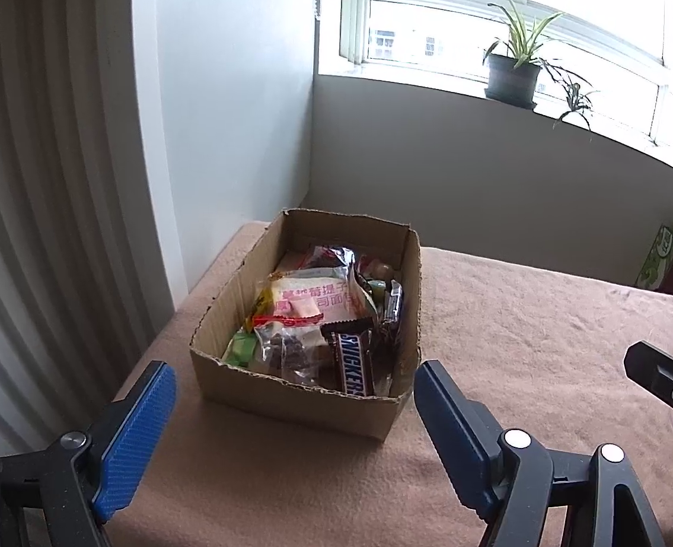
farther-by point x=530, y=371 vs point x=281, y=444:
8 cm
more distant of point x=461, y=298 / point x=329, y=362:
Point x=461, y=298
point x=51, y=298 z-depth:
32 cm
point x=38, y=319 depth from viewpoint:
30 cm
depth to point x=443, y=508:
22 cm
